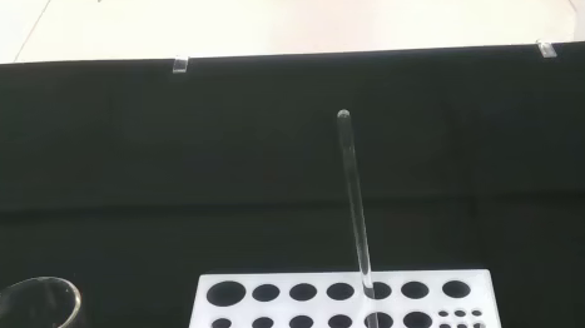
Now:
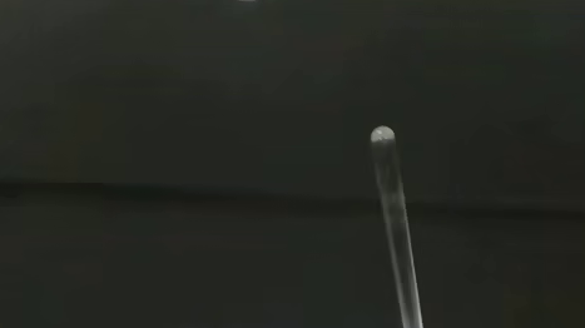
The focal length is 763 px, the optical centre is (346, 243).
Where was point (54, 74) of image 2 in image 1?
[35, 135]
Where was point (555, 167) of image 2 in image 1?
[427, 169]
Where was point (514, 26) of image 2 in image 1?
[386, 80]
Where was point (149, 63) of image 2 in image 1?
[112, 122]
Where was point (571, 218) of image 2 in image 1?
[442, 200]
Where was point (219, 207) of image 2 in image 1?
[192, 216]
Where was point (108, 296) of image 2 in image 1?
[122, 280]
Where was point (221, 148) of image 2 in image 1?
[183, 177]
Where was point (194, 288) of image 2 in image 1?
[186, 269]
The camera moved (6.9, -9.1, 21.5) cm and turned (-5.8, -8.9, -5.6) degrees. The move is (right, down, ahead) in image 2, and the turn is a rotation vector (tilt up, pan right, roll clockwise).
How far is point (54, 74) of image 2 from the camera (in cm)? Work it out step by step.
In image 1: (35, 135)
Lens distortion: small
Corrected for the turn = (35, 135) rotated by (5.8, 8.9, 5.6) degrees = (176, 38)
Disparity in x = 176 - 54 = 122 px
Pixels from centre = 176 - 346 = -170 px
Depth = (focal length * move right - pixels from centre * move ahead) / disparity = (763 * 6.9 - (-170) * 21.5) / 122 = (5264.7 - (-3655)) / 122 = 8919.7 / 122 = 73.1 cm
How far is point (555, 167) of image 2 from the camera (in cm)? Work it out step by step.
In image 1: (427, 169)
Lens distortion: small
Corrected for the turn = (427, 169) rotated by (5.8, 8.9, 5.6) degrees = (563, 101)
Disparity in y = 101 - 167 = -66 px
Pixels from centre = 101 - 243 = -142 px
Depth = (focal length * move down - pixels from centre * move ahead) / disparity = (763 * (-9.1) - (-142) * 21.5) / (-66) = (-6943.3 - (-3053)) / (-66) = -3890.3 / (-66) = 58.9 cm
